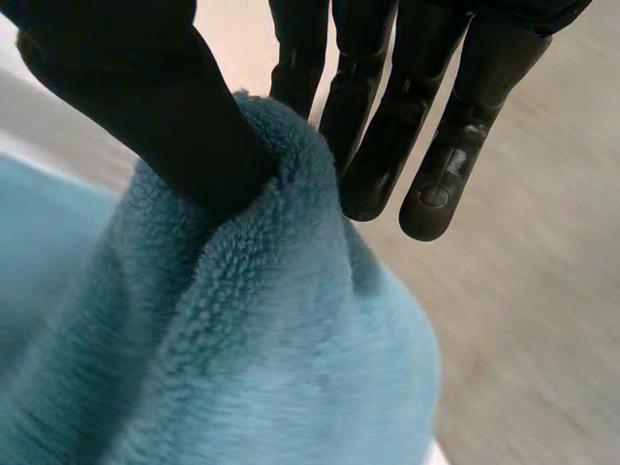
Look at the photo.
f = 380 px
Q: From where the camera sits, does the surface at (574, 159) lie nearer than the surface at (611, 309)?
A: no
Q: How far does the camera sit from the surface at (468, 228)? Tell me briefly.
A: The surface at (468, 228) sits about 60.9 centimeters away.
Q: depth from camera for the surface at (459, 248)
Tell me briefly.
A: It's 60.7 centimeters away.
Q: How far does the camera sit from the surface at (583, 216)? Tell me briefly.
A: Approximately 52.7 centimeters.
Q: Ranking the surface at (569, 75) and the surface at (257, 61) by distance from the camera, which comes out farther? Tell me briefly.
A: The surface at (257, 61) is further.
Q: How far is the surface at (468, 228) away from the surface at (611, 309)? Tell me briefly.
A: It comes to 21.0 centimeters.
